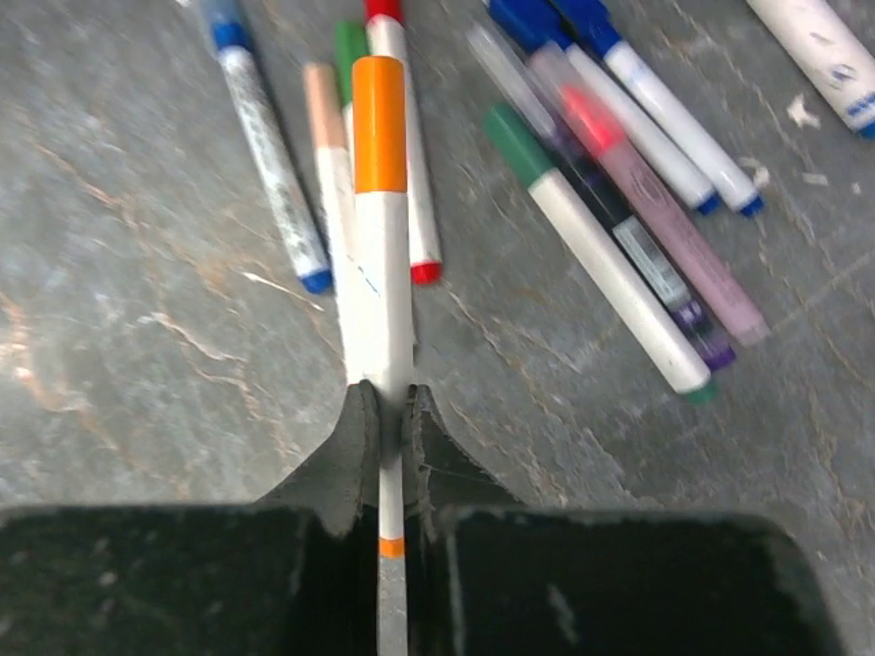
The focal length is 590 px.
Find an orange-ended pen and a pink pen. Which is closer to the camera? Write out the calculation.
Orange-ended pen: pixel (378, 71), depth: about 13.4 cm
Pink pen: pixel (591, 122), depth: about 19.3 cm
Compare the depths: 13.4 < 19.3
Closer: orange-ended pen
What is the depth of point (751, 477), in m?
0.20
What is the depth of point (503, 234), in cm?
21.1
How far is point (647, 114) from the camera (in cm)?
20.1
